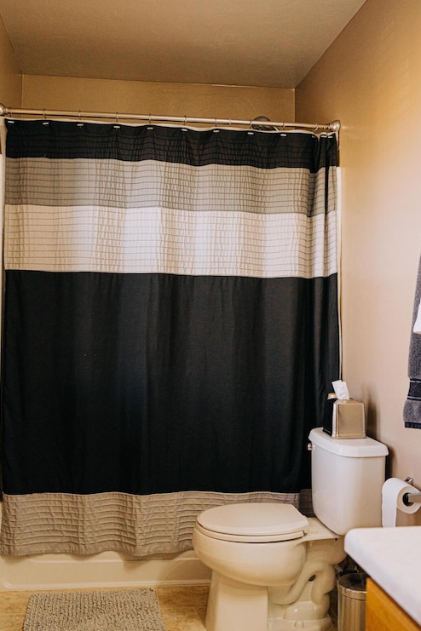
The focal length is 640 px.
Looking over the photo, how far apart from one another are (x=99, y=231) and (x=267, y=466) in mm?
1317

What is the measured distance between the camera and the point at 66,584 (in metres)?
2.85

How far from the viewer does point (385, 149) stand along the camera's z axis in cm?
247

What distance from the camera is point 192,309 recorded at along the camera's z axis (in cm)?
289

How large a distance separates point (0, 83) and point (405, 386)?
6.89ft

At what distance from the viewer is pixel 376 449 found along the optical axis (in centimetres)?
241

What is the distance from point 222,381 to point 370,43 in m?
1.54

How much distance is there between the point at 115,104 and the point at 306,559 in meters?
2.41

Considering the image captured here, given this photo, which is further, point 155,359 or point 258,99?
point 258,99

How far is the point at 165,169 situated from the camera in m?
2.87

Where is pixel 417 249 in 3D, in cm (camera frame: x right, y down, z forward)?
(71, -23, 221)

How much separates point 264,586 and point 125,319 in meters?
1.24

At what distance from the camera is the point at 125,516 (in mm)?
2853

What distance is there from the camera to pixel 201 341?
2.90 meters

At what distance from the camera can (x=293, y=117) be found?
11.6 ft

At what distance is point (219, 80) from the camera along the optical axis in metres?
3.39

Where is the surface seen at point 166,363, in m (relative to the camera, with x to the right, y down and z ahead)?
(-0.20, 0.22, 2.87)

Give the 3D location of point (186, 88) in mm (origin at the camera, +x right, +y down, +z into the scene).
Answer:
(-131, -1223, 3426)

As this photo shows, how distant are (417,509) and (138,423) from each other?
4.14ft

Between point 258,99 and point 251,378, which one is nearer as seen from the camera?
point 251,378
